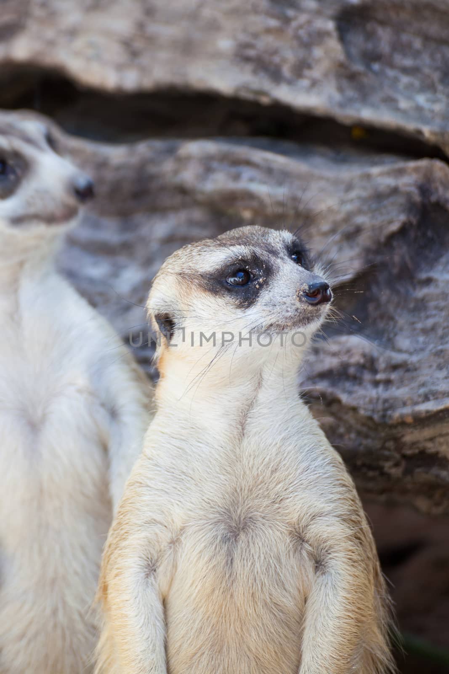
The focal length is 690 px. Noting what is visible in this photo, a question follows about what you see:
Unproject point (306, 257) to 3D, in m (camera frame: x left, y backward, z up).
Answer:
(-0.37, -3.14, 0.36)

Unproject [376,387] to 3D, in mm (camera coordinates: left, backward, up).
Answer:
(-755, -3428, -249)

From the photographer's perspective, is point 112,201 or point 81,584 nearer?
point 81,584

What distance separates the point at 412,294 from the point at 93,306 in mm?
2078

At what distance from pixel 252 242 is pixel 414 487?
165 centimetres

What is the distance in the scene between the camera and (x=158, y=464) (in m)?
2.61

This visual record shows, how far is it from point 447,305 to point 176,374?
57.0 inches

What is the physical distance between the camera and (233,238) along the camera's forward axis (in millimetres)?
2871

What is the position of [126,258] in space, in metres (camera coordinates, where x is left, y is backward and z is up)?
(0.65, -4.61, 0.52)

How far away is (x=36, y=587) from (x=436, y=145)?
294 centimetres

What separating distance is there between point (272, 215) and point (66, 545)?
84.5 inches

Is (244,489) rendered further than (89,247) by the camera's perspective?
No

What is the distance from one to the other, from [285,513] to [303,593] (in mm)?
302

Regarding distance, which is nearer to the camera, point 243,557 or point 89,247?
point 243,557

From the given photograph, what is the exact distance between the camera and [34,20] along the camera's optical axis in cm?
461

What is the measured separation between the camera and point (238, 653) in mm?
2453

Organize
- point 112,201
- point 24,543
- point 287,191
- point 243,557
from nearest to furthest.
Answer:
point 243,557 → point 24,543 → point 287,191 → point 112,201

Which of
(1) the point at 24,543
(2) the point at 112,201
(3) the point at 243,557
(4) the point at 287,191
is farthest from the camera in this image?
(2) the point at 112,201

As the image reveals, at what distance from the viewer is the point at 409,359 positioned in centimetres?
337

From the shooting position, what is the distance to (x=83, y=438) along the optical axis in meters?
3.33

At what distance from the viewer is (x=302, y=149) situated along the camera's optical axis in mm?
4188

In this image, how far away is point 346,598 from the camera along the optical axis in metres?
2.43

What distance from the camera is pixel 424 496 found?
12.0ft
